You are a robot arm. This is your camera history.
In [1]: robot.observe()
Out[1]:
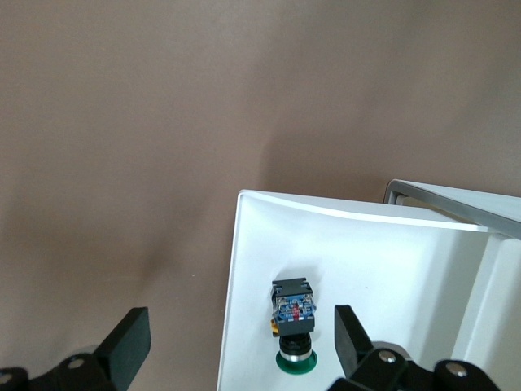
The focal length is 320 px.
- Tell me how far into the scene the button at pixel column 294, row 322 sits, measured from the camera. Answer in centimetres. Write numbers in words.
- Twenty-seven centimetres.
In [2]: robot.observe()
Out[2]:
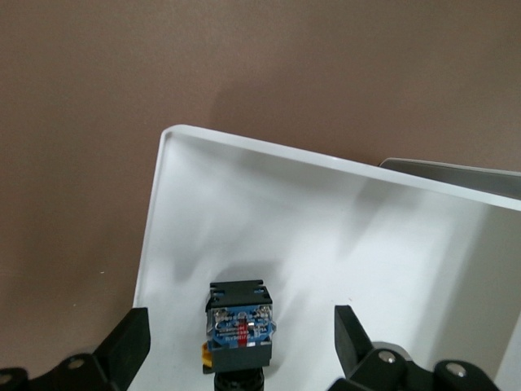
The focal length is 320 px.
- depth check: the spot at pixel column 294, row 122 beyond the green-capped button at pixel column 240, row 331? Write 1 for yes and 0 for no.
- 1
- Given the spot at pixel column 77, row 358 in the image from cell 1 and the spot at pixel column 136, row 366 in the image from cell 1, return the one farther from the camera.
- The spot at pixel column 136, row 366 in the image from cell 1.
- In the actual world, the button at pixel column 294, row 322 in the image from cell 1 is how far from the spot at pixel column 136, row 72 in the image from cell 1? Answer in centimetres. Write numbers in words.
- Twenty-eight centimetres.
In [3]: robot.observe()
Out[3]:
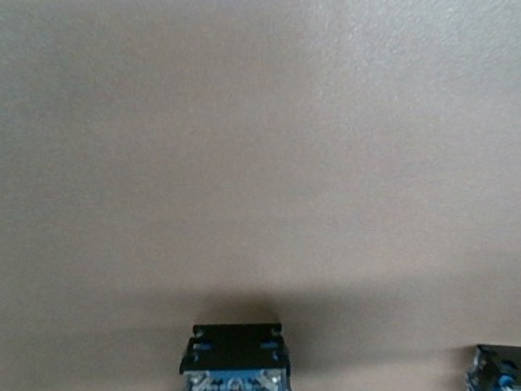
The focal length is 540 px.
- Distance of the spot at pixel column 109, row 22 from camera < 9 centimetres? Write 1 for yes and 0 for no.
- 0
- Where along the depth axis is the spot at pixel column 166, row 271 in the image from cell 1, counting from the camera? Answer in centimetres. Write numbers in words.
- Thirty-six centimetres.
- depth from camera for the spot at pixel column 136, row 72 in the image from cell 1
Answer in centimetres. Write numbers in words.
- Thirty-one centimetres.
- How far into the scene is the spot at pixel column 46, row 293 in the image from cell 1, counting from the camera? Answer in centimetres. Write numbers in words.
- Thirty-six centimetres.
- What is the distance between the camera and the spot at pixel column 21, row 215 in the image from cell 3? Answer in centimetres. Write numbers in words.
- Eighteen centimetres.
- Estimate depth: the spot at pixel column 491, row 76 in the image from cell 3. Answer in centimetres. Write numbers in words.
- Seventeen centimetres.
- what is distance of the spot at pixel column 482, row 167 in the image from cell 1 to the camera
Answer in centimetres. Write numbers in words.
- Thirty-seven centimetres.
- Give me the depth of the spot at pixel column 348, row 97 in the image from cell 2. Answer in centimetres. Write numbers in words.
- Twenty-six centimetres.
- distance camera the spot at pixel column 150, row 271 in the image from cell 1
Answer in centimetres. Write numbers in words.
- Thirty-six centimetres.
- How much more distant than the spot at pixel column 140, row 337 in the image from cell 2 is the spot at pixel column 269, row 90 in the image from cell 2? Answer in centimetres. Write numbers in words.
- Eleven centimetres.
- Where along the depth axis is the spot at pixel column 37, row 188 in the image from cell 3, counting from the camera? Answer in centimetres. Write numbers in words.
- Eighteen centimetres.
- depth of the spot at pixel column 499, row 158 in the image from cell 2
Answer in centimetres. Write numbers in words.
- Thirty centimetres.
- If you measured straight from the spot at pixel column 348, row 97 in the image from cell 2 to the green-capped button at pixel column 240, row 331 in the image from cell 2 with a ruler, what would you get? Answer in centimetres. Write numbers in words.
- Twenty centimetres.
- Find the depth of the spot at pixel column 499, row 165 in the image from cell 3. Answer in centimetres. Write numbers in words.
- Seventeen centimetres.
